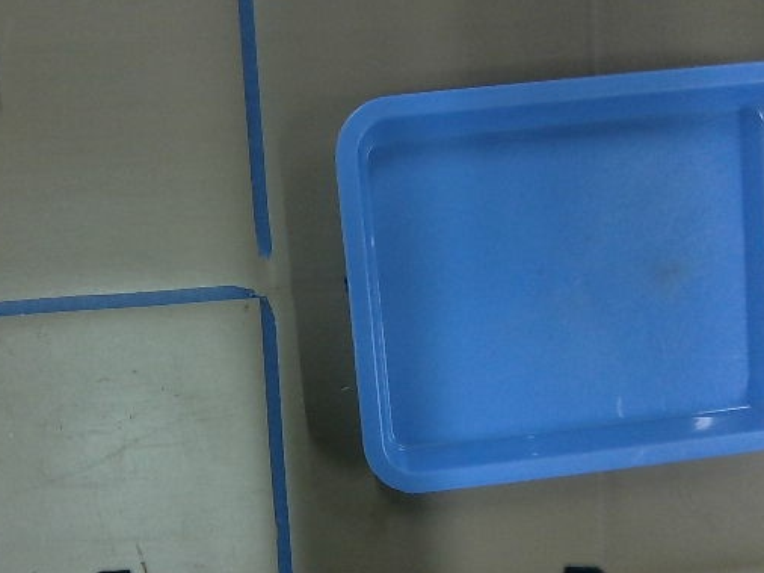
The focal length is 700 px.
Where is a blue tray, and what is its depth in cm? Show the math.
Position in the image: (559, 239)
Endpoints: (553, 82), (589, 470)
Apparent size = √((589 − 553)² + (470 − 82)²) = 390 px
Actual size ≈ 26.4 cm
Depth = focal length × actual size / apparent size = 700 × 26.4 / 390 = 47.4 cm
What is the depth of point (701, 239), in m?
0.504
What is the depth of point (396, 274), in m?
0.496
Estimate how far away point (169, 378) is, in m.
0.499
